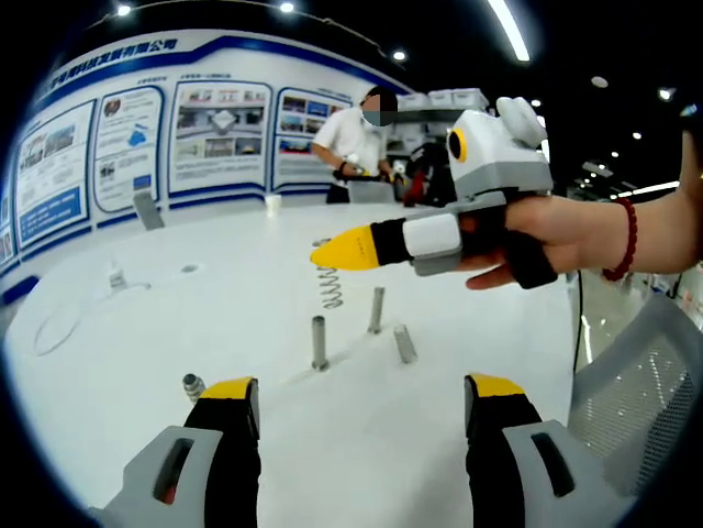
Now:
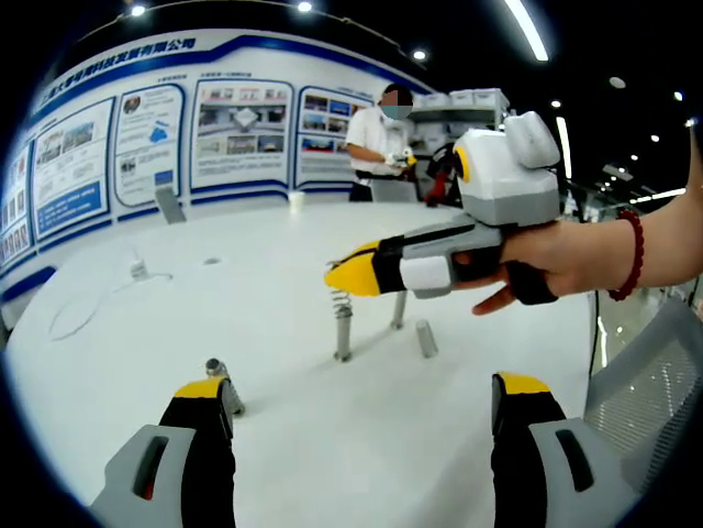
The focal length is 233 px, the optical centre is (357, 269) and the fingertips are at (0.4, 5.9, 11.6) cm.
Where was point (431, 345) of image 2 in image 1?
[410, 350]
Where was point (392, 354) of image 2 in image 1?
[370, 361]
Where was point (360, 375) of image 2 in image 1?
[338, 384]
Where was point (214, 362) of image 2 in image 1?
[191, 377]
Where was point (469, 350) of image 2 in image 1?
[449, 353]
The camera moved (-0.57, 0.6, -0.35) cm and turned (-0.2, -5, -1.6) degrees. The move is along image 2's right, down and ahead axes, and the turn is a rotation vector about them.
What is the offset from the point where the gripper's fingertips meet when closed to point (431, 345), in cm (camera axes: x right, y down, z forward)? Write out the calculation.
In image 1: (410, 350)
Lens distortion: small
Without the rotation = (410, 350) rotated by (0.2, 5, 1.6) degrees = (429, 353)
Shift in y = 353 − 345 = 8 px, too small to triangulate
Depth ≈ 23.1 cm
Right of the camera ≈ 8.0 cm
Down from the camera ≈ 8.1 cm
Offset = (right, down, depth) − fingertips = (8.0, 8.1, 23.1) − (0.4, 5.9, 11.6) = (7.6, 2.2, 11.5) cm
Between the fingers? no
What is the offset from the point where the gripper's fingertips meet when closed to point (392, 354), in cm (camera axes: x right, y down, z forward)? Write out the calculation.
In image 1: (370, 361)
Lens distortion: small
Without the rotation = (370, 361) rotated by (0.2, 5, 1.6) degrees = (388, 361)
Shift in y = 361 − 354 = 7 px, too small to triangulate
Depth ≈ 23.0 cm
Right of the camera ≈ 3.7 cm
Down from the camera ≈ 8.9 cm
Offset = (right, down, depth) − fingertips = (3.7, 8.9, 23.0) − (0.4, 5.9, 11.6) = (3.3, 3.0, 11.4) cm
Between the fingers? no
